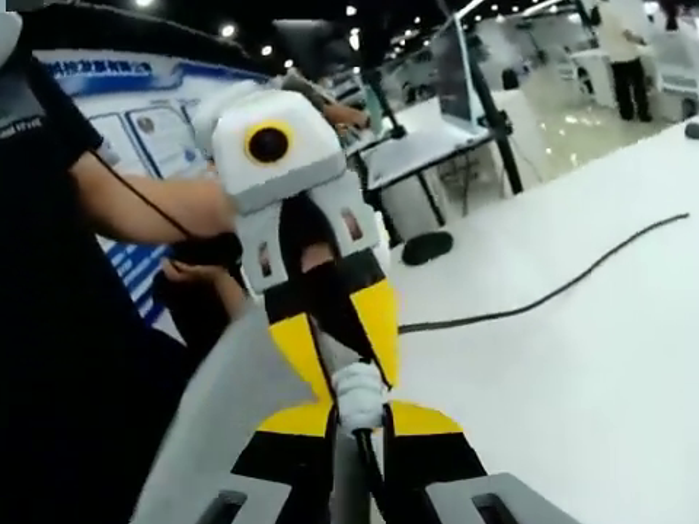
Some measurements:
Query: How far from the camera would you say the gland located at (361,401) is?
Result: Approximately 11.3 cm
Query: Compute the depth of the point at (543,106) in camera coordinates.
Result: Approximately 353.1 cm
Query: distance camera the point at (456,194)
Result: Approximately 233.5 cm
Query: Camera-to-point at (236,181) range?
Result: Approximately 15.3 cm
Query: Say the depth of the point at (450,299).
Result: Approximately 42.7 cm
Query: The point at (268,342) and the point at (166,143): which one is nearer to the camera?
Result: The point at (268,342)
